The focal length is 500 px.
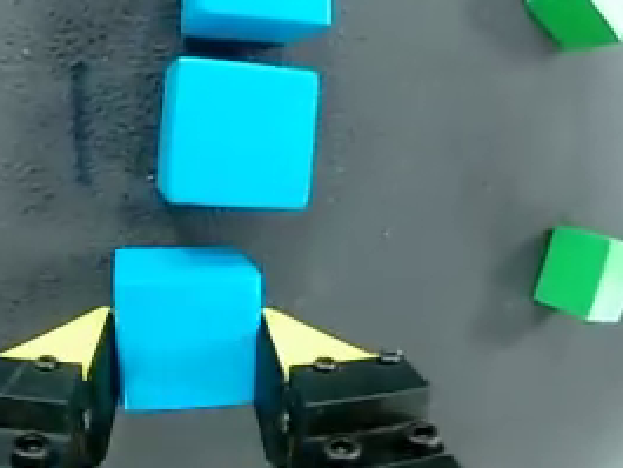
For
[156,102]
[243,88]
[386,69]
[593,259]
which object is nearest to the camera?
[243,88]

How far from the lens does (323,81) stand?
13.2cm

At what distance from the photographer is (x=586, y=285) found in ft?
0.53

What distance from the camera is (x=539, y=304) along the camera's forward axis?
18.7 cm

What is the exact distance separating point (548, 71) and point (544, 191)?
0.04m

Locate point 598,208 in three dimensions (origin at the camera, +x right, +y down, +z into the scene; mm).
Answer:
(128, -4, 193)

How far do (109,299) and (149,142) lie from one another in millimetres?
44

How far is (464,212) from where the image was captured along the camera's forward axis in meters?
0.16

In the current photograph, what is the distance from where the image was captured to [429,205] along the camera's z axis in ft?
0.51

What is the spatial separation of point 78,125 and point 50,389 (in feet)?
0.23

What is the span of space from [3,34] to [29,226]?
0.05 metres

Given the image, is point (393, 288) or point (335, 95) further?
point (393, 288)

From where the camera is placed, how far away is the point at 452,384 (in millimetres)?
176

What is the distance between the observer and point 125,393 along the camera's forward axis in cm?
9.6

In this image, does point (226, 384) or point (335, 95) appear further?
point (335, 95)

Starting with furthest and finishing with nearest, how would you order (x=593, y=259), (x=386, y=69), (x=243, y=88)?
(x=593, y=259) > (x=386, y=69) > (x=243, y=88)

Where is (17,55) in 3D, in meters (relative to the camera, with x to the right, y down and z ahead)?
(-0.072, -0.043, 0.100)

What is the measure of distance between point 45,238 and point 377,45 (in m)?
0.11

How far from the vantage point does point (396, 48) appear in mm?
139

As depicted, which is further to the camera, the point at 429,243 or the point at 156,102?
the point at 429,243

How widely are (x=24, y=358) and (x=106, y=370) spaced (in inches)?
0.76

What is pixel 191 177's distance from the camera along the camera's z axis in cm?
9.6

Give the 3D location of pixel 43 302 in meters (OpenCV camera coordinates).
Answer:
(-0.069, 0.021, 0.117)
